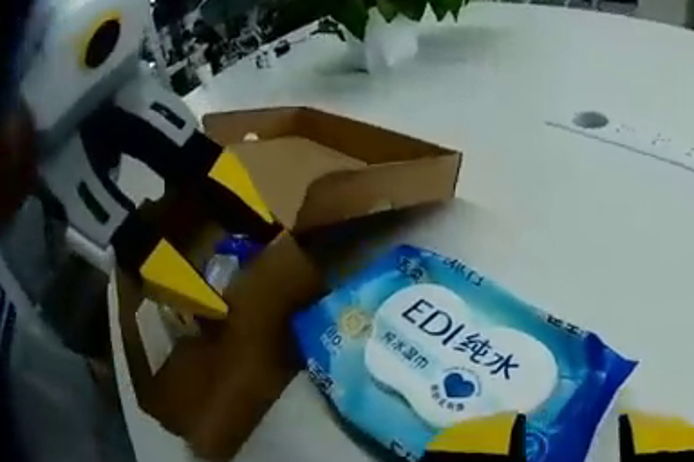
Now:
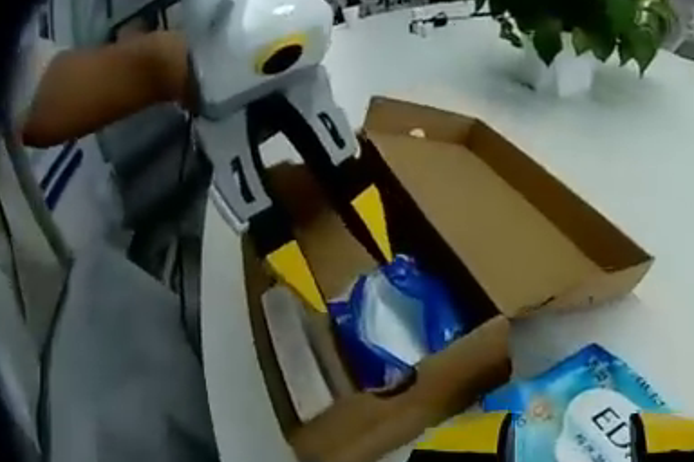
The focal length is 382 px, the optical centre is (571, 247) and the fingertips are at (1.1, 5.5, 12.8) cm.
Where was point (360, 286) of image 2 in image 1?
[208, 267]
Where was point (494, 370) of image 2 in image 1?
[301, 294]
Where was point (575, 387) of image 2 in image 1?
[387, 290]
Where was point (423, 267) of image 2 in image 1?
[254, 237]
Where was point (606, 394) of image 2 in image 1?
[421, 288]
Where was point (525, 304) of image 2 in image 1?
[296, 212]
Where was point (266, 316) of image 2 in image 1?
[138, 327]
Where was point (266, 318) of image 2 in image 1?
[138, 328]
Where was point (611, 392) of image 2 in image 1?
[427, 285]
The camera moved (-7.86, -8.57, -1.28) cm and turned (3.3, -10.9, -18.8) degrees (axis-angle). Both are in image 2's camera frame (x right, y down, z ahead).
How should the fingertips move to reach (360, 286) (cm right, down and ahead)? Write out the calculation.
In image 1: (208, 267)
Lens distortion: too large to triangulate
Depth by eye ≈ 25.9 cm
Right of the camera ≈ -16.1 cm
Down from the camera ≈ 2.9 cm
From the fingertips = (right, down, depth) - fingertips = (-16.1, 2.9, 25.9) - (1.1, 5.5, 12.8) = (-17.2, -2.6, 13.1) cm
Between the fingers? no
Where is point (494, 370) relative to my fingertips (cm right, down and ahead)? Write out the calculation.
In image 1: (301, 294)
Lens distortion: too large to triangulate
Depth by eye ≈ 24.7 cm
Right of the camera ≈ -5.2 cm
Down from the camera ≈ 8.4 cm
From the fingertips = (right, down, depth) - fingertips = (-5.2, 8.4, 24.7) - (1.1, 5.5, 12.8) = (-6.3, 2.9, 11.9) cm
Between the fingers? no
